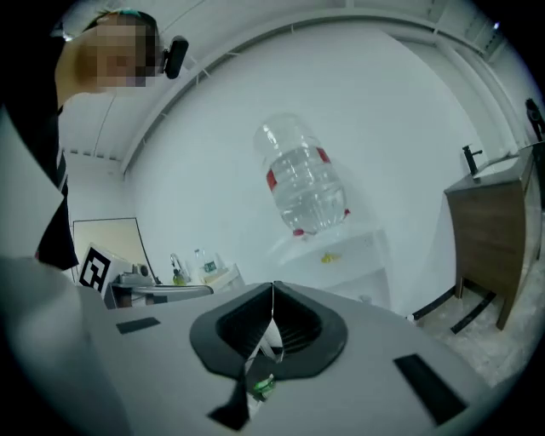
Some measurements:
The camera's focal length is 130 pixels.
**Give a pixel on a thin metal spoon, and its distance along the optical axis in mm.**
Not in frame

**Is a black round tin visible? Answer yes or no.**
No

